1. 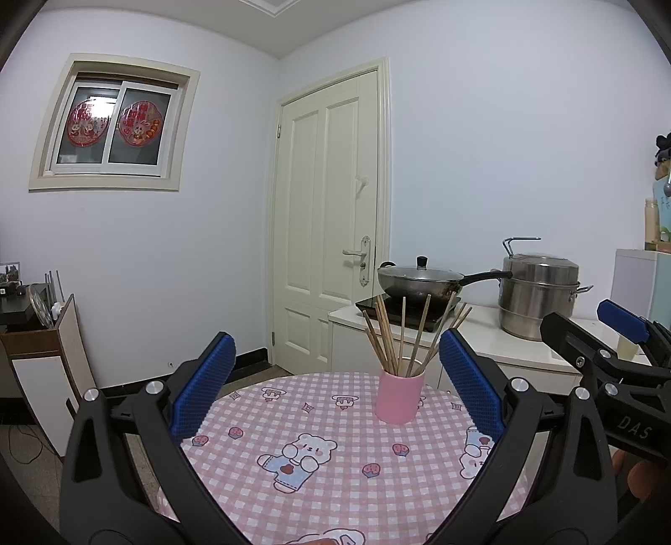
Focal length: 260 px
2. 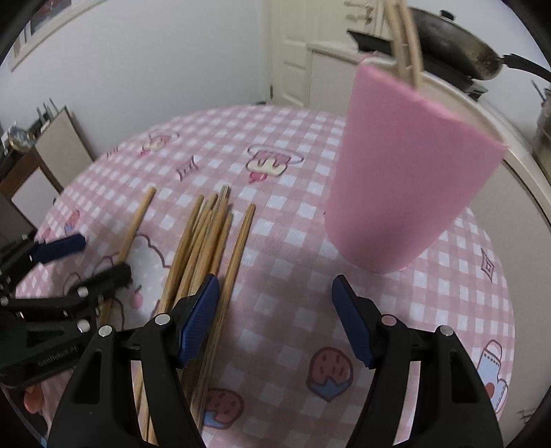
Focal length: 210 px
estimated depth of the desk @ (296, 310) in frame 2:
0.4 ft
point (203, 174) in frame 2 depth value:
0.6 ft
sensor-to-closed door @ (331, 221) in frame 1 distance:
4.7 ft
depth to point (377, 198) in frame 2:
0.3 ft
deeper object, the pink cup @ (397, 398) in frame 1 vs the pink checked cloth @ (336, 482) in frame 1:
The pink cup
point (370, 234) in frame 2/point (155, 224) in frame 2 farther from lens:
Point (155, 224) in frame 2
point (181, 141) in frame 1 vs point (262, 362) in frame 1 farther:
Point (262, 362) in frame 1
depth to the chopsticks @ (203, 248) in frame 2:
0.4 ft
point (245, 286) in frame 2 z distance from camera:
0.4 ft
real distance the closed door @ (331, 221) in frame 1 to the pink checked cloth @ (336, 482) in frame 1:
4.2 ft
